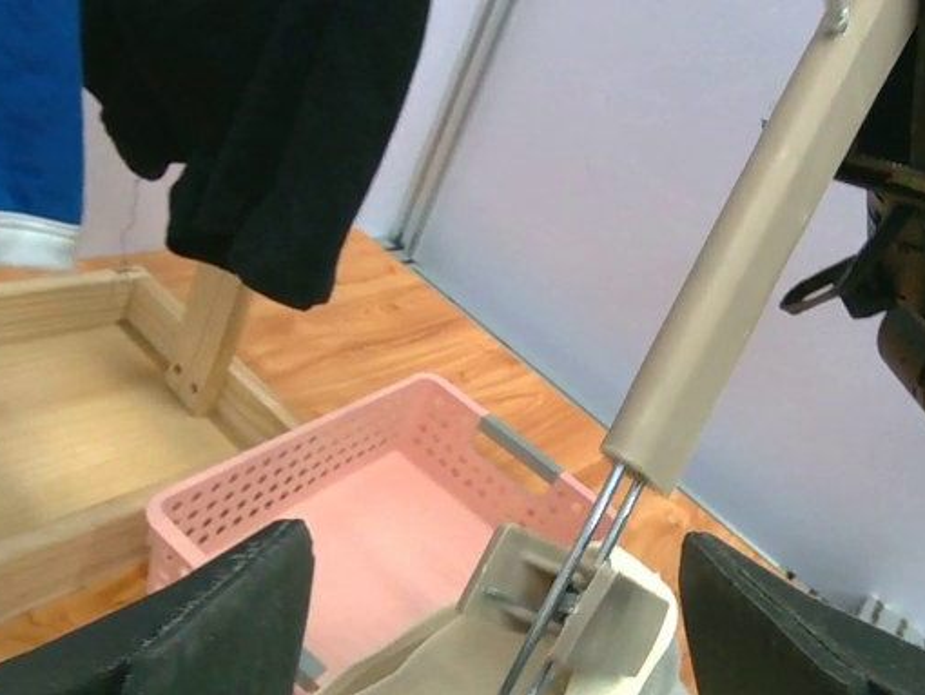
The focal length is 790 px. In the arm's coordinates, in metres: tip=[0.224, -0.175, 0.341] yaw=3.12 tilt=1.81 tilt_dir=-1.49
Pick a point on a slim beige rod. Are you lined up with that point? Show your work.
Slim beige rod: at (847, 58)
Where the gripper would land, going straight down: (447, 622)
Error right in the image ~ 0.034 m
Error up in the image ~ 0.054 m
Image right, in the arm's axes = (cos(yaw), sin(yaw)) = (cos(3.12), sin(3.12)) = (-1.000, 0.022)
Image up, in the arm's axes = (-sin(yaw), cos(yaw)) = (-0.022, -1.000)
Move = error right * image right + error up * image up = 0.034 * (-1.000, 0.022) + 0.054 * (-0.022, -1.000) = (-0.035, -0.053) m
Target = tip + move = (0.224, -0.175) + (-0.035, -0.053) = (0.189, -0.228) m
Length of the move = sqrt((-0.035)**2 + (-0.053)**2) = 0.064 m
Lined up (within 0.02 m)? 0.064 >= 0.02, so no
